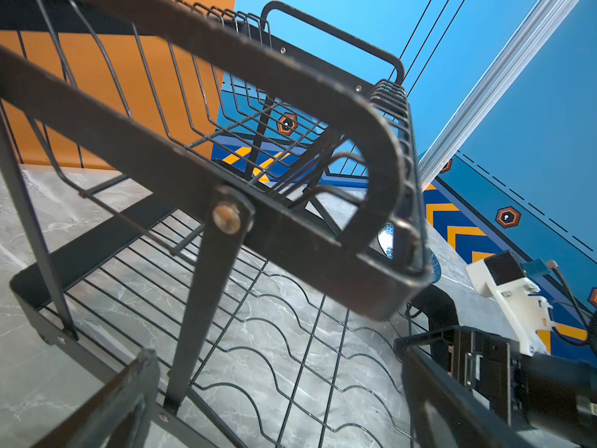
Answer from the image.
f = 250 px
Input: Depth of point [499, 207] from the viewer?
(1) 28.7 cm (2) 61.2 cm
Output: (2)
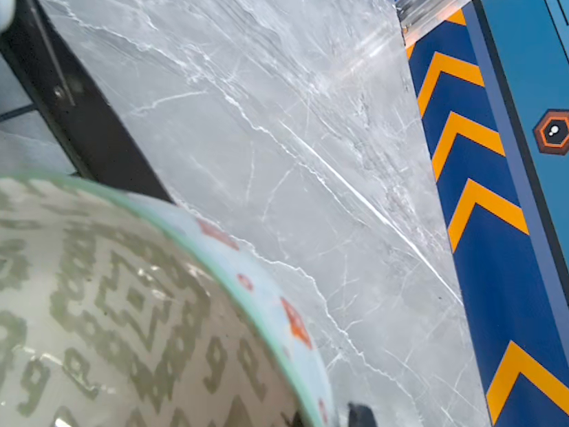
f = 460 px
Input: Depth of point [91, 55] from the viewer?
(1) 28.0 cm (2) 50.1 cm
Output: (1)
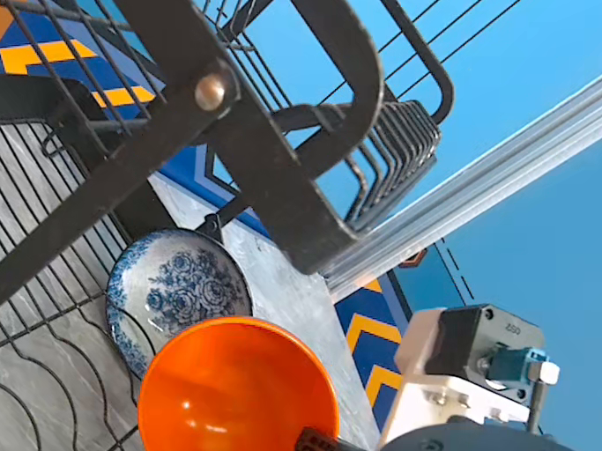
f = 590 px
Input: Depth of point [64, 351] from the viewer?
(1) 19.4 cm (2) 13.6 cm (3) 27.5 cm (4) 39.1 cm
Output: (4)
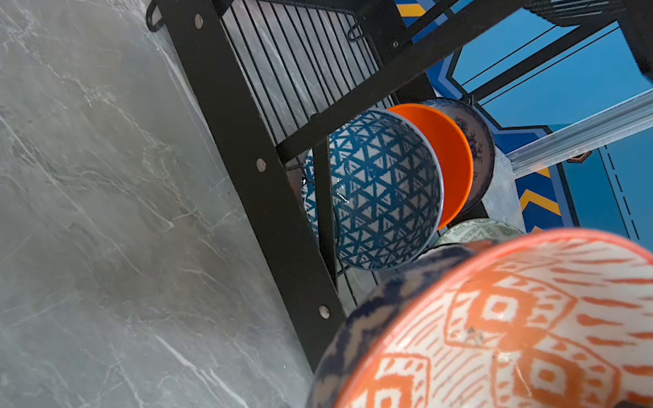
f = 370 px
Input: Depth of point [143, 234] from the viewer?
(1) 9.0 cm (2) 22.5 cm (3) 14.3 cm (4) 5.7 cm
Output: (2)
